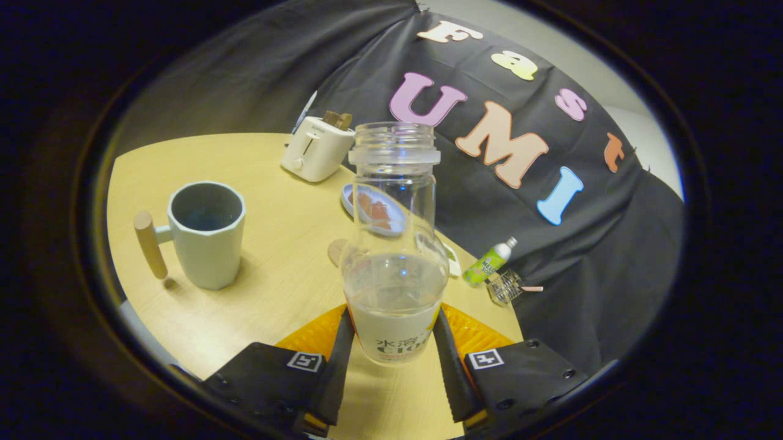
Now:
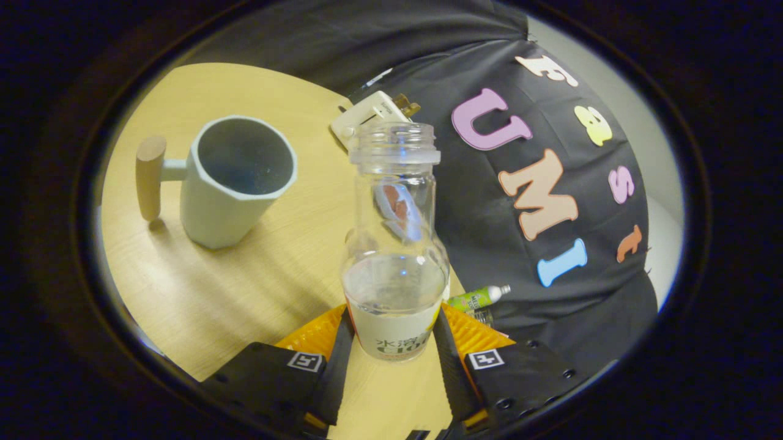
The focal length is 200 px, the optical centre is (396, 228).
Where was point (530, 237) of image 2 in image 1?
[515, 185]
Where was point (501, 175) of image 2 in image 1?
[458, 141]
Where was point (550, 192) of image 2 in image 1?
[510, 137]
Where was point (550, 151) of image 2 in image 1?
[490, 102]
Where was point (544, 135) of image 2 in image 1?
[477, 91]
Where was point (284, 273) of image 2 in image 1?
[281, 293]
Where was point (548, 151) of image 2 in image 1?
[488, 103]
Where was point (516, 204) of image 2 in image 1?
[485, 161]
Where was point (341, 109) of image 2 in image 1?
[286, 145]
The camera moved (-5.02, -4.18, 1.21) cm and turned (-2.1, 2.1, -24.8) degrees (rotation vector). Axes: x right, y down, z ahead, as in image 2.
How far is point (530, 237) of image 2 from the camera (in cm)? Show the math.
Match in image 1: (515, 185)
Lens distortion: too large to triangulate
Depth by eye ≈ 70.9 cm
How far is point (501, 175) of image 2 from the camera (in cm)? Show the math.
Match in image 1: (458, 141)
Lens distortion: too large to triangulate
Depth by eye ≈ 69.2 cm
